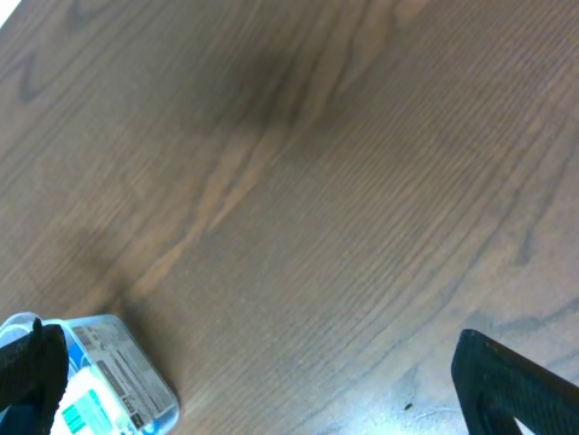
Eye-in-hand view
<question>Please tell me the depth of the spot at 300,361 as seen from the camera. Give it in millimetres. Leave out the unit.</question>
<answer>300</answer>
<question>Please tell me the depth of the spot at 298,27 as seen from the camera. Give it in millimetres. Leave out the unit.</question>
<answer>326</answer>
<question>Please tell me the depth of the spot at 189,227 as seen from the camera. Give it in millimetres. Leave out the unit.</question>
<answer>333</answer>
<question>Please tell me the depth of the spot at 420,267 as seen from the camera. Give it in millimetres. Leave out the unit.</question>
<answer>286</answer>
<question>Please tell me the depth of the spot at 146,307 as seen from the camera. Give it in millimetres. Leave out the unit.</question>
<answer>337</answer>
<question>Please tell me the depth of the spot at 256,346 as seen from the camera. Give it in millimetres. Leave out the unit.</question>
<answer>310</answer>
